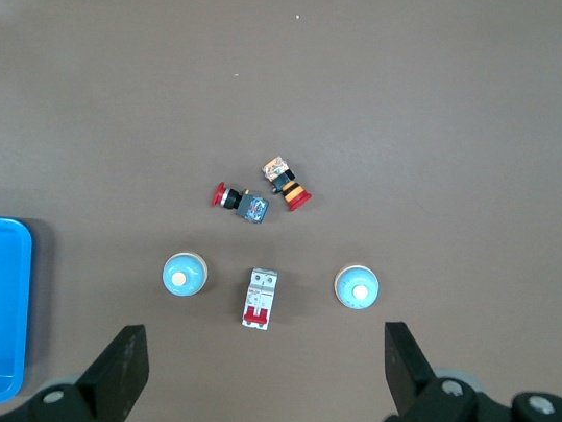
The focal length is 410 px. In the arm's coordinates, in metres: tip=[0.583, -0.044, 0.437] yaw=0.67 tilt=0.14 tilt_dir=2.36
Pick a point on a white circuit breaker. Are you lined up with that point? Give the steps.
White circuit breaker: pixel (263, 280)
Where the gripper would land: (287, 231)
Error right in the image ≈ -0.035 m
Error up in the image ≈ -0.065 m
Image right, in the arm's axes = (cos(yaw), sin(yaw)) = (cos(0.67), sin(0.67)) = (0.784, 0.621)
Image up, in the arm's axes = (-sin(yaw), cos(yaw)) = (-0.621, 0.784)
Move = error right × image right + error up × image up = -0.035 × (0.784, 0.621) + (-0.065) × (-0.621, 0.784) = (0.013, -0.073) m
Target = tip + move = (0.583, -0.044) + (0.013, -0.073) = (0.596, -0.117) m
Length of the move = √(0.013² + (-0.073)²) = 0.074 m
Lined up (within 0.02 m)? 0.074 ≥ 0.02, so no
